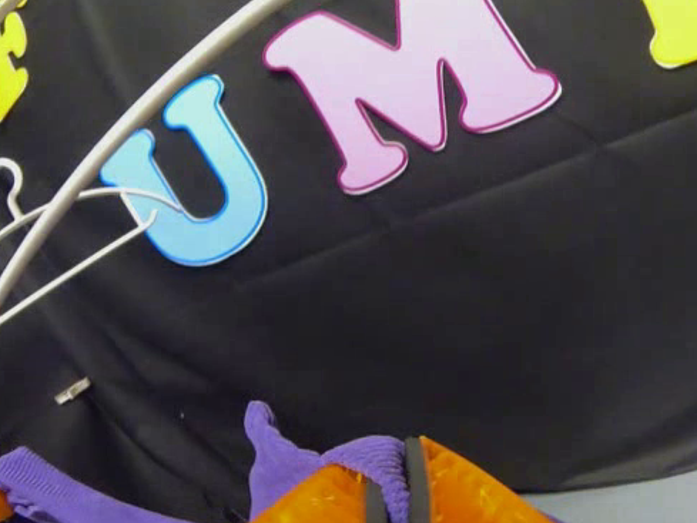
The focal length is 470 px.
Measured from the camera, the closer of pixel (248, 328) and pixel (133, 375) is pixel (248, 328).
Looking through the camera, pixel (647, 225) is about 21 inches away.
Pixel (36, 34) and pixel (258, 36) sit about 22 inches from each other.
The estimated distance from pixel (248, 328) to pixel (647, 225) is 27 inches.
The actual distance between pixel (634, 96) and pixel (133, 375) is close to 46 inches.
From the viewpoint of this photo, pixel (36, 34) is 27 inches away.
